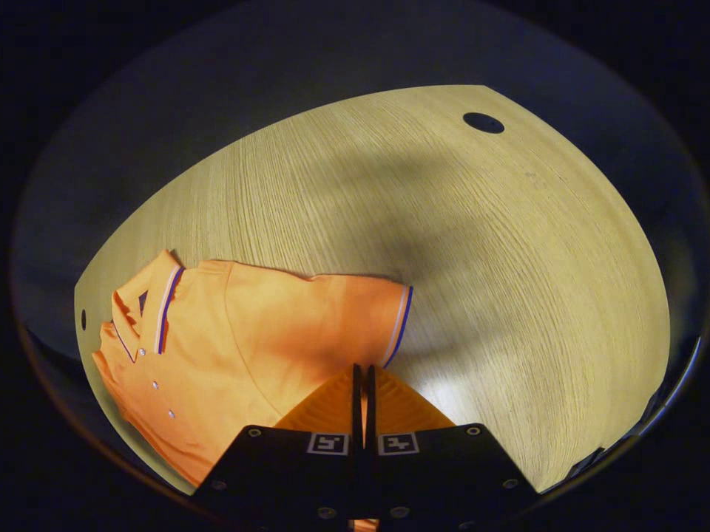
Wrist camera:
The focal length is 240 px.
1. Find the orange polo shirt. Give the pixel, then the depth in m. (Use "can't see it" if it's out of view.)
(232, 347), 0.173m
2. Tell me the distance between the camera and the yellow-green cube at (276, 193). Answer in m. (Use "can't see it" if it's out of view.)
can't see it
